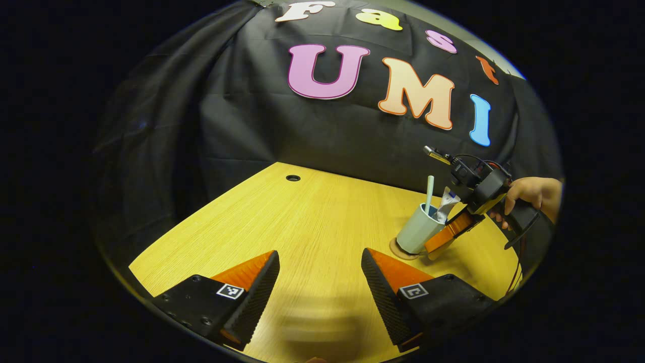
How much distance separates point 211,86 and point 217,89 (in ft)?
0.156

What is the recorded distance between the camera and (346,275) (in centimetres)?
23.4

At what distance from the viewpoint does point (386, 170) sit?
0.626 metres

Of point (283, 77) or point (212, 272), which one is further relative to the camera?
point (283, 77)

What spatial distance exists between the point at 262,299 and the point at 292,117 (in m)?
0.614

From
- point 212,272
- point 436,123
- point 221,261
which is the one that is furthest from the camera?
point 436,123

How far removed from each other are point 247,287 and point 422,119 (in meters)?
0.698

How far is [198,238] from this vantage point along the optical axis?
22.1 centimetres

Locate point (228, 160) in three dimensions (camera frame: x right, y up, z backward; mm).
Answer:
(-418, 119, -619)

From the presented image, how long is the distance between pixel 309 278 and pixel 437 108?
737mm

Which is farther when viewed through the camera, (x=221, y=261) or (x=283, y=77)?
(x=283, y=77)

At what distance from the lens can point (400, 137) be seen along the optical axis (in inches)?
21.54

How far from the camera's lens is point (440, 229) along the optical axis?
0.235m

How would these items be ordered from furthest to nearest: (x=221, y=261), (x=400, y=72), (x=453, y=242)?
(x=400, y=72) → (x=453, y=242) → (x=221, y=261)

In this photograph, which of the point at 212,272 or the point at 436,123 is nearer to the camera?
the point at 212,272

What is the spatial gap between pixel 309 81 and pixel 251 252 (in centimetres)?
61.6

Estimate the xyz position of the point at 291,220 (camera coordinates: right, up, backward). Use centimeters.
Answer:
(-7.2, -9.3, -34.8)

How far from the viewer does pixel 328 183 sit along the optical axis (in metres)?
0.569

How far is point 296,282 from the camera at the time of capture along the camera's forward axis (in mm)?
205

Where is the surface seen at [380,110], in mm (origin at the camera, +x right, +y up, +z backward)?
(209, 308, -507)

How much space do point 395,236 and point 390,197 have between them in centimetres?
22.8

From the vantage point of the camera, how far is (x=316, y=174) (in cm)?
62.9

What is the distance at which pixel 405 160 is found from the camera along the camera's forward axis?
590 millimetres
